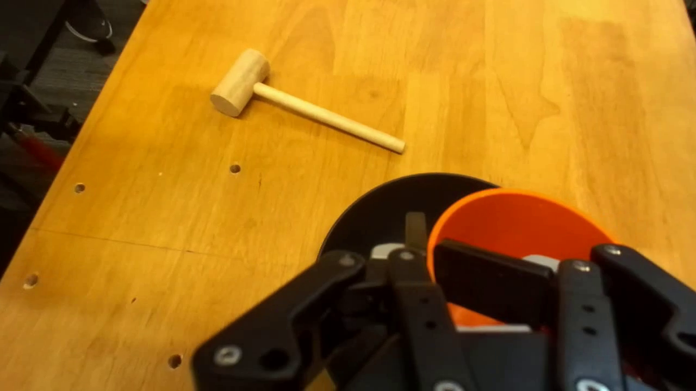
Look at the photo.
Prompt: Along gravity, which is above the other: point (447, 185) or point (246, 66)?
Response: The one that's higher is point (447, 185).

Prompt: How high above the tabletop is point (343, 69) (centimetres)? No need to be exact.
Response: Point (343, 69) is 0 cm above the tabletop.

